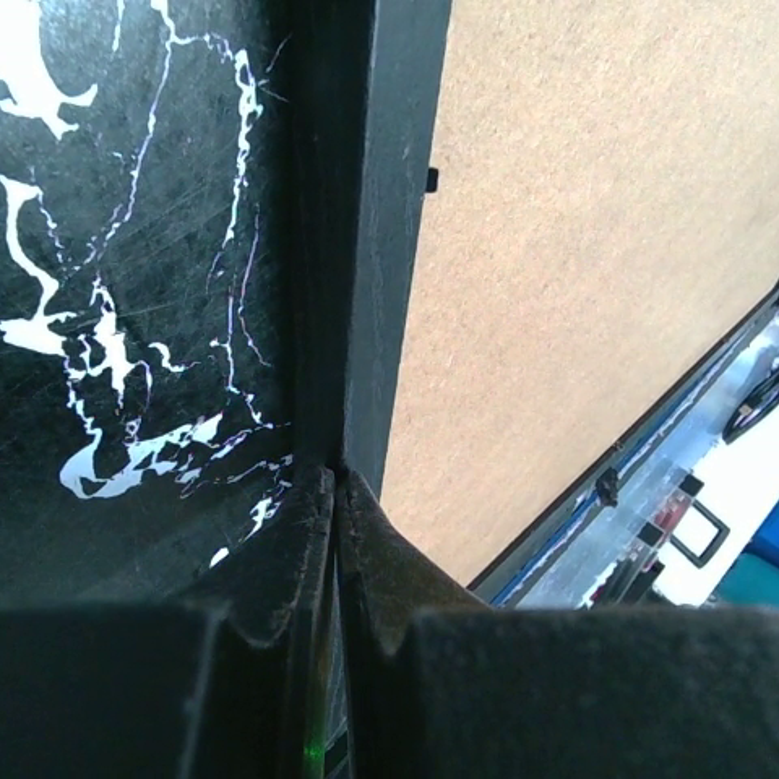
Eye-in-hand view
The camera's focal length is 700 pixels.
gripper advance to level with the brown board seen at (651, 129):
96 mm
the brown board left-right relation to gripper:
right
